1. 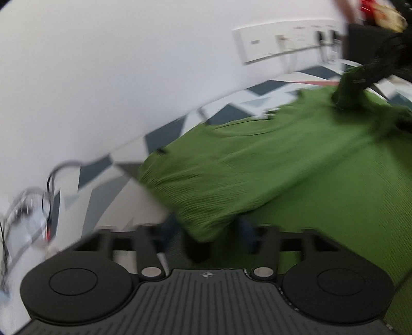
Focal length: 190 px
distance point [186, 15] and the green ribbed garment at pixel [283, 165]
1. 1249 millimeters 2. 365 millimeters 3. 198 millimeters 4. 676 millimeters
2.

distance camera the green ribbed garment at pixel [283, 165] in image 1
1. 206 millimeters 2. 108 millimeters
1.

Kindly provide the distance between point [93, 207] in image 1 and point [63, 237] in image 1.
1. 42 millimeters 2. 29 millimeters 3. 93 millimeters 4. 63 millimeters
3.

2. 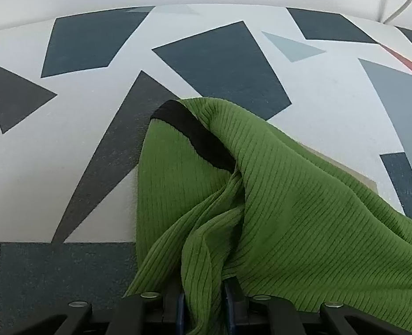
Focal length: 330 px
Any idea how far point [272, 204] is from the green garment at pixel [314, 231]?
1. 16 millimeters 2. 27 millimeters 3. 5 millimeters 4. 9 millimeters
2.

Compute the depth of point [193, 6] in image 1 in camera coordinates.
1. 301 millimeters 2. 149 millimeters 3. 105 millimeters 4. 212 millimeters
1.

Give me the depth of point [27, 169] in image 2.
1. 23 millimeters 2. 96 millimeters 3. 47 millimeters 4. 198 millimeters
4.

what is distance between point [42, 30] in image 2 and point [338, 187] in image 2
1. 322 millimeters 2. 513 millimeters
1.

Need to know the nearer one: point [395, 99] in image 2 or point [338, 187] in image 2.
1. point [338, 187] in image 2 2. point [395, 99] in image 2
1.

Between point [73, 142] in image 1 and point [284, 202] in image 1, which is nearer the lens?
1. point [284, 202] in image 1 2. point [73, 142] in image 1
1.

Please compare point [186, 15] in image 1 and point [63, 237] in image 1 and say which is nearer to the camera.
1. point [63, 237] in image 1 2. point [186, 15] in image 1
1.

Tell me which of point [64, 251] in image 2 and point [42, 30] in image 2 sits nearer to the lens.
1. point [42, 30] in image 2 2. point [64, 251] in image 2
2.

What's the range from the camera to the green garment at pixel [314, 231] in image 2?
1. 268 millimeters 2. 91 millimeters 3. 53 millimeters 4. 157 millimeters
4.

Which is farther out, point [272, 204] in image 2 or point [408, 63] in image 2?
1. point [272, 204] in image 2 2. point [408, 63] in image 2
2.

